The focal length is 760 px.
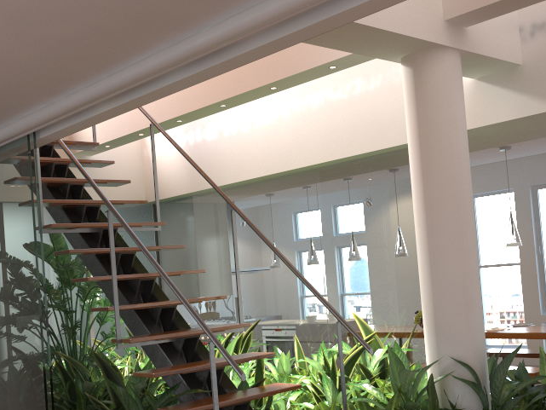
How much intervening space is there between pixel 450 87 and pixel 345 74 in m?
1.66

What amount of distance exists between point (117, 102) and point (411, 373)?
193 centimetres

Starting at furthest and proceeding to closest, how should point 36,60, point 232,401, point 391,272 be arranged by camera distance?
point 391,272
point 232,401
point 36,60

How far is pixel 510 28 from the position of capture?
441cm

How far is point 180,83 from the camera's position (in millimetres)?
3201

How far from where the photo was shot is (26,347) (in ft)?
13.6

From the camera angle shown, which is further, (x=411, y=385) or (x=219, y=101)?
(x=219, y=101)

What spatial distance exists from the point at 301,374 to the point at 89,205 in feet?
6.32

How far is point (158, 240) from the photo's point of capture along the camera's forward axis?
7759mm

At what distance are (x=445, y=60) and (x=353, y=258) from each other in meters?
2.09

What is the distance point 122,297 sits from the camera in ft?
14.4

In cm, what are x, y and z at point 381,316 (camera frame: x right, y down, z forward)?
(80, 82, 548)

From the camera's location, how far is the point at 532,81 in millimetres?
4402

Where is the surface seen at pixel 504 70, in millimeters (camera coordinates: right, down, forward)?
(1408, -819, 4545)

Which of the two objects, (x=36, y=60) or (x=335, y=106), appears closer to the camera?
(x=36, y=60)

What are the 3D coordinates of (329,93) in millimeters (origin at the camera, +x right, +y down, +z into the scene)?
(424, -835, 5697)

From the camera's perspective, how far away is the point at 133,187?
7595 millimetres

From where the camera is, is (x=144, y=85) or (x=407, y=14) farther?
(x=407, y=14)

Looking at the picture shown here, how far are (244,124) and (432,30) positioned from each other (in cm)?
279

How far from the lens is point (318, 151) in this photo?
578cm

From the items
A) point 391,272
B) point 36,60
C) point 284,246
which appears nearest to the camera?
point 36,60

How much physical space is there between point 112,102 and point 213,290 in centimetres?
372

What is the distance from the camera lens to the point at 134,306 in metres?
4.09
